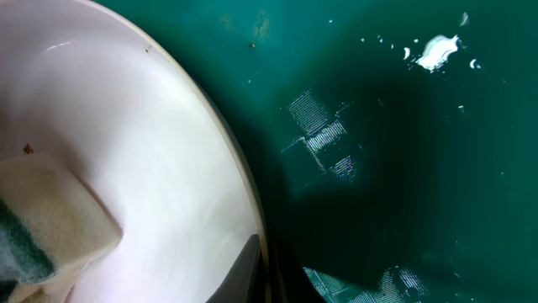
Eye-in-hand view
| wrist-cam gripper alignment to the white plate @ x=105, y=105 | left 7cm / up 4cm |
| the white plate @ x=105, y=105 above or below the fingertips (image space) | above |
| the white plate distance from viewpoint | 12cm |
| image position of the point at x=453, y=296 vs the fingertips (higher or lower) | lower |
